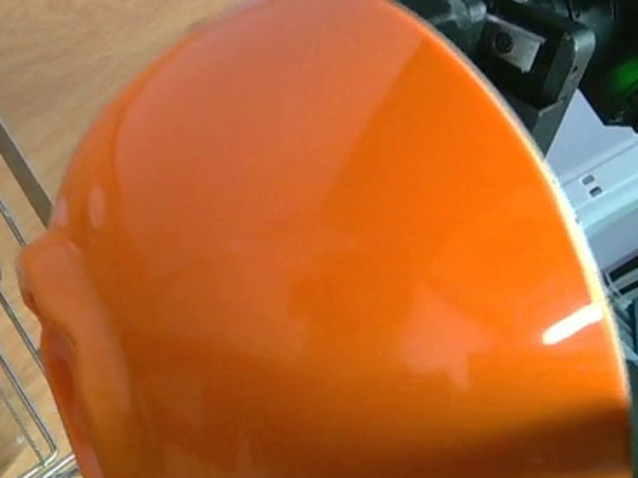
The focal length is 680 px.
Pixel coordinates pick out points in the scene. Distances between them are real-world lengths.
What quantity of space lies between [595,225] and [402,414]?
0.490 metres

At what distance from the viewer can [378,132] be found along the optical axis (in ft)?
0.273

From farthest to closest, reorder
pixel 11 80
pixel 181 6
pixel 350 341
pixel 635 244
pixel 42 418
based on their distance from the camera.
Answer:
1. pixel 635 244
2. pixel 181 6
3. pixel 11 80
4. pixel 42 418
5. pixel 350 341

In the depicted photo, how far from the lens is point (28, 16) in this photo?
0.530 metres

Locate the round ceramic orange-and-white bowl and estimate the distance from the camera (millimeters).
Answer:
(338, 310), 80 millimeters

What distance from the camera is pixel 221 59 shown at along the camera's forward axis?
3.57 inches

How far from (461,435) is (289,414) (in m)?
0.020

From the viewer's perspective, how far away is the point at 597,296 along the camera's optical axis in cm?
8.2

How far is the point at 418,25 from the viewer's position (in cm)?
8.8

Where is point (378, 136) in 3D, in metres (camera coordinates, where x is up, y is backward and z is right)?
(0.013, -0.083, 0.007)

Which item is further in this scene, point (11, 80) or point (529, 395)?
point (11, 80)

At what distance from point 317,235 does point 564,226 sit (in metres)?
0.029

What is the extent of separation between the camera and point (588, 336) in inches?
3.25

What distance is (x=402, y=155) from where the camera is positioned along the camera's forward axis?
8.2 cm

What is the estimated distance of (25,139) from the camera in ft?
1.538

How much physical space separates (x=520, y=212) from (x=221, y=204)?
36mm

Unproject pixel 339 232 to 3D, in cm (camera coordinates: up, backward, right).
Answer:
(0.1, -8.1, 0.2)

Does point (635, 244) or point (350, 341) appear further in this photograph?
point (635, 244)
